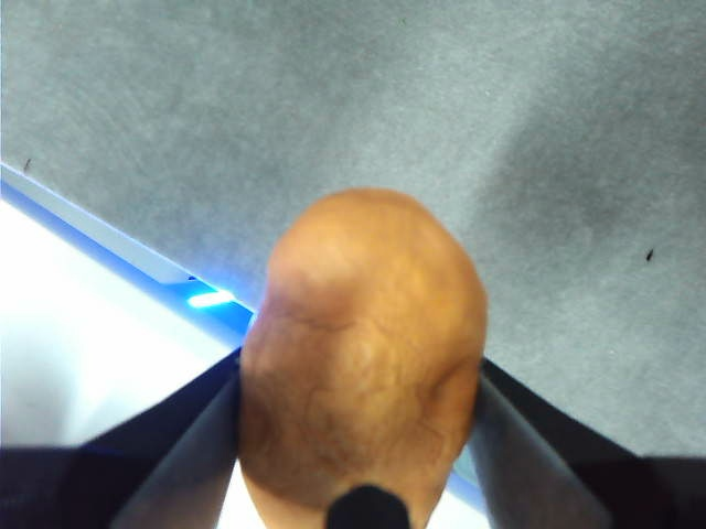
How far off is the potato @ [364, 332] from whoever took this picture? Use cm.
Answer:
9.4
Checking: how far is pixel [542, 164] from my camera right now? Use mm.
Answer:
248
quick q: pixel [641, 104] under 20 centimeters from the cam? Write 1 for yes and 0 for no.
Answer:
0
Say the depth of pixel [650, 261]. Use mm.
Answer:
244
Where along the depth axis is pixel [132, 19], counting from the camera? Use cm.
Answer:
28.0
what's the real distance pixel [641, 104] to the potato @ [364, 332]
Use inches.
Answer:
8.4
